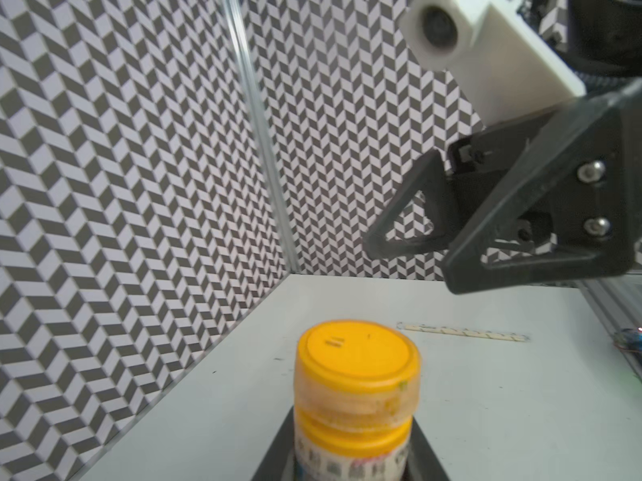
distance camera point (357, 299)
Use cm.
Looks like 61 cm.
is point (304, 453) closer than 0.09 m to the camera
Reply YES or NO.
YES
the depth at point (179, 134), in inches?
Roughly 20 in from the viewpoint.
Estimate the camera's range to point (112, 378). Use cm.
That's 41 cm.
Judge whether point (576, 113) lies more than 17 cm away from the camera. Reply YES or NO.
NO
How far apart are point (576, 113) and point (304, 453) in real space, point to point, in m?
About 0.14 m apart.
